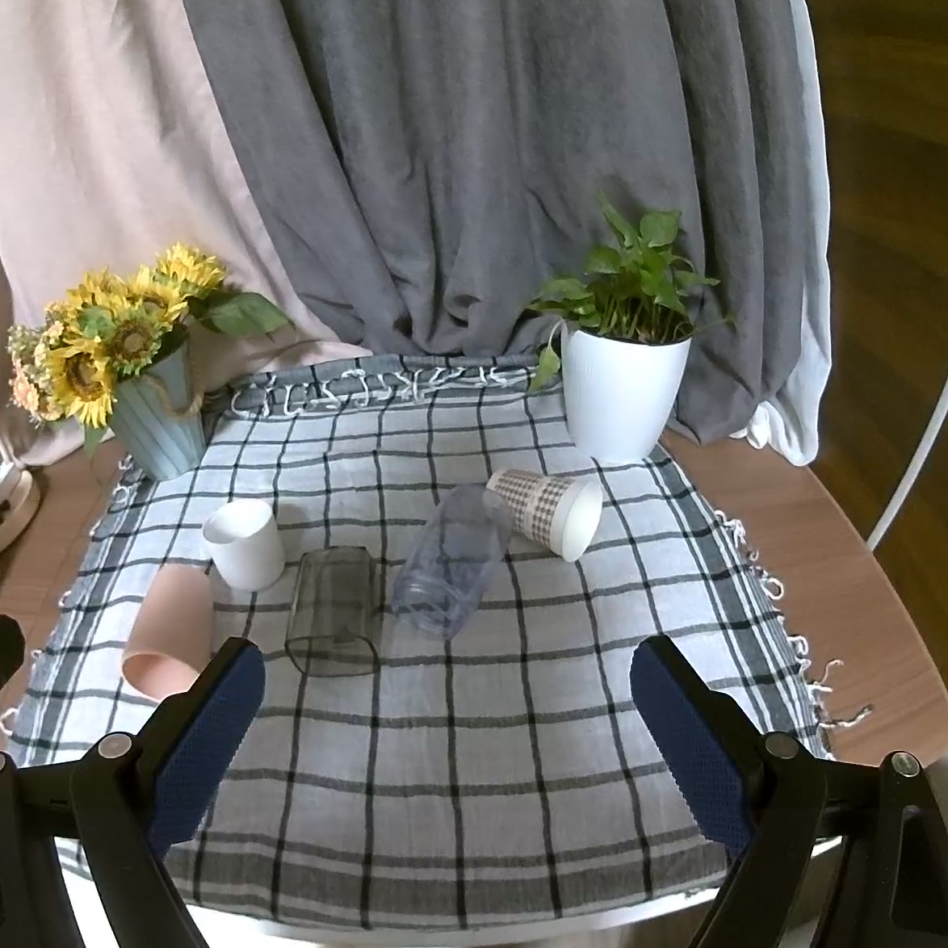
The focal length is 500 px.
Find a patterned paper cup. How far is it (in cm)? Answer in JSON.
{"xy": [558, 512], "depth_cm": 40.2}
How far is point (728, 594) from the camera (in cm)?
38.7
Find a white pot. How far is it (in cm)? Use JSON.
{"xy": [621, 388], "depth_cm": 45.8}
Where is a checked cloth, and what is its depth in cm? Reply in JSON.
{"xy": [490, 778], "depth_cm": 29.9}
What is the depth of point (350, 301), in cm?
58.9
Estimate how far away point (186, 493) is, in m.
0.542
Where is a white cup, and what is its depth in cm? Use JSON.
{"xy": [239, 534], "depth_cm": 41.0}
